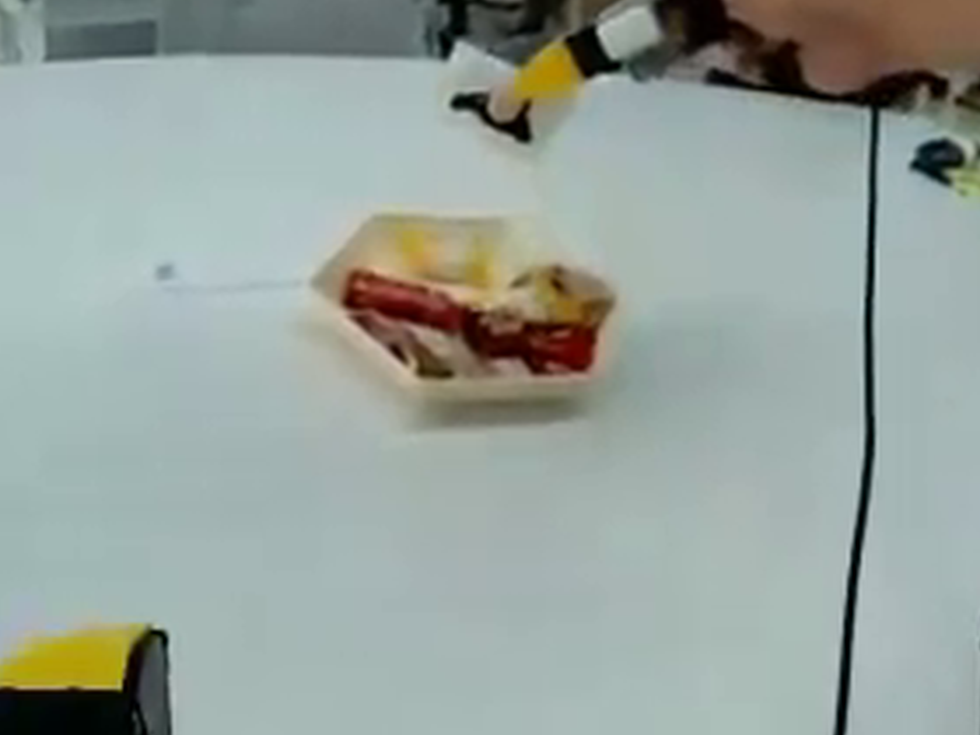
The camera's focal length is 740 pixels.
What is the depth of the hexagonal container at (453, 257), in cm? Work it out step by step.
Actual size ≈ 20.6 cm
Edges: (316, 313), (617, 313)
Size in pixels = 617 − 316 = 301 px
Distance = focal length × actual size / size in pixels = 740 × 20.6 / 301 = 50.6 cm
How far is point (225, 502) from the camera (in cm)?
33.4
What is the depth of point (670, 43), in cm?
36.5
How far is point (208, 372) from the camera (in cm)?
41.1
